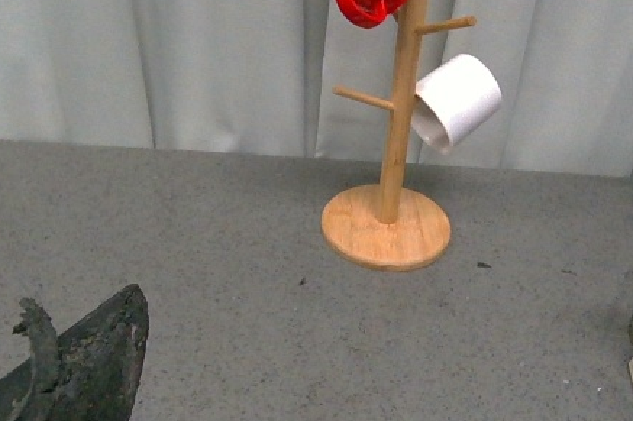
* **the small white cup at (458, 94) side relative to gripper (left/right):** right
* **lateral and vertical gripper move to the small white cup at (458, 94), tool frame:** right: 10 cm, then down: 10 cm
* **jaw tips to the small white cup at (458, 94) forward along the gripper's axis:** 40 cm
